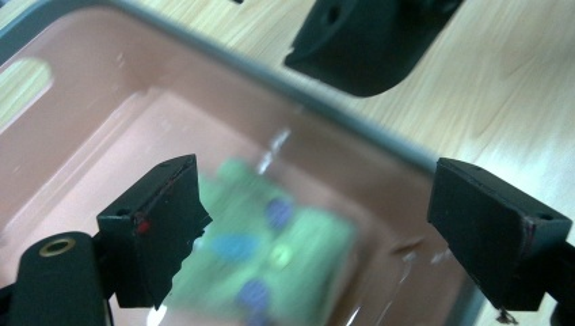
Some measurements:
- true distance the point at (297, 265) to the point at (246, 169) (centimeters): 6.2
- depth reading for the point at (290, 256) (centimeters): 14.7
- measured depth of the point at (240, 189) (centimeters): 16.2
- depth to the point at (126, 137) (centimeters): 23.4
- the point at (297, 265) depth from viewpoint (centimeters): 14.6
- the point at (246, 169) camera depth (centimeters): 17.4
